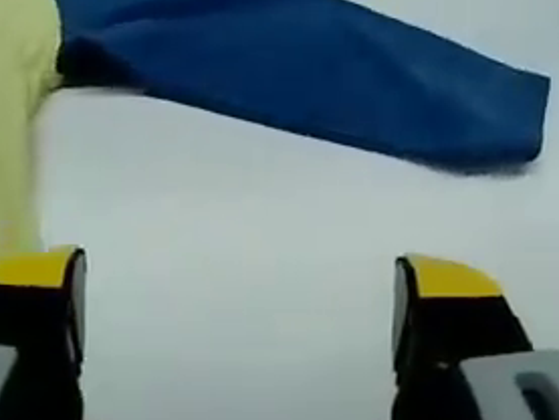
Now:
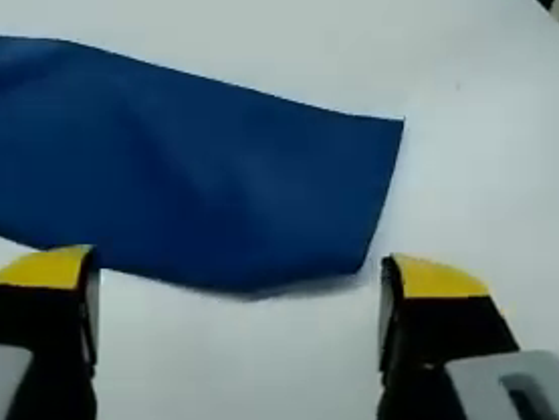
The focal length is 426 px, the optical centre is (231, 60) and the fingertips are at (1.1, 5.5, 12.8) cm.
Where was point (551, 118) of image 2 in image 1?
out of view
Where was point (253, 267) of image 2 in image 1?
[456, 157]
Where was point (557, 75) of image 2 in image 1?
out of view
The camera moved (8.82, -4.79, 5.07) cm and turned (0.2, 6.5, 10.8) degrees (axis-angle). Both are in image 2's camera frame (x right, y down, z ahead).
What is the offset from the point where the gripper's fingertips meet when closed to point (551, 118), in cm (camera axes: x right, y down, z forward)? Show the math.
Match in image 1: out of view, so can't triangulate
Depth ≈ 15.9 cm
Right of the camera ≈ 15.2 cm
Down from the camera ≈ 2.7 cm
From the fingertips = (right, down, depth) - fingertips = (15.2, 2.7, 15.9) - (1.1, 5.5, 12.8) = (14.1, -2.8, 3.1) cm
Is that point where the fingertips would close? no
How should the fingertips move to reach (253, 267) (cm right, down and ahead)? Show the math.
Match in image 1: (456, 157)
Lens distortion: too large to triangulate
Depth ≈ 14.3 cm
Right of the camera ≈ 0.8 cm
Down from the camera ≈ 7.6 cm
From the fingertips = (right, down, depth) - fingertips = (0.8, 7.6, 14.3) - (1.1, 5.5, 12.8) = (-0.3, 2.1, 1.5) cm
Is that point where the fingertips would close? no
